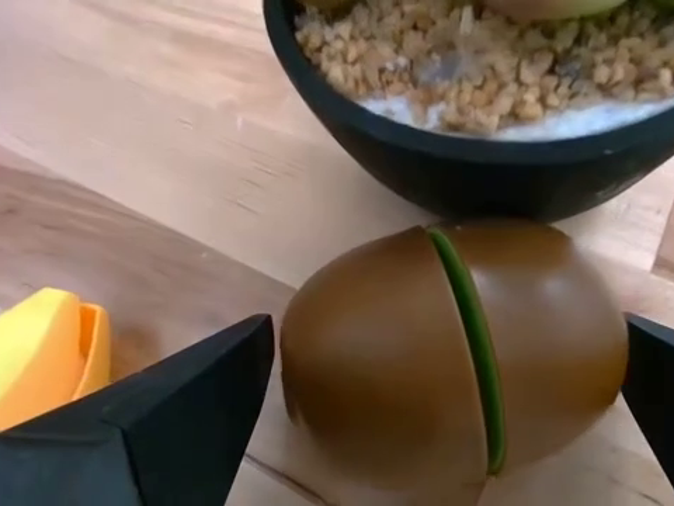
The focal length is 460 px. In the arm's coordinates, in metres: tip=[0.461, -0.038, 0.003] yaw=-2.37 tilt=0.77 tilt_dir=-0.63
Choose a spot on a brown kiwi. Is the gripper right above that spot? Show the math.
Brown kiwi: at (454, 357)
Spot straight below the gripper: (448, 331)
Gap right in the picture ≈ 0.003 m
Gap up in the picture ≈ -0.013 m
Picture right, in the arm's axes = (cos(yaw), sin(yaw)) = (cos(-2.37), sin(-2.37)) = (-0.717, -0.697)
Picture up, in the arm's axes = (-sin(yaw), cos(yaw)) = (0.697, -0.717)
Move = gap right * picture right + gap up * picture up = 0.003 * (-0.717, -0.697) + (-0.013) * (0.697, -0.717) = (-0.011, 0.007) m
Goal = tip + move = (0.461, -0.038) + (-0.011, 0.007) = (0.450, -0.031) m
Length of the move = sqrt((-0.011)^2 + 0.007^2) = 0.013 m
Lined up (within 0.02 m)? 0.013 < 0.02, so yes
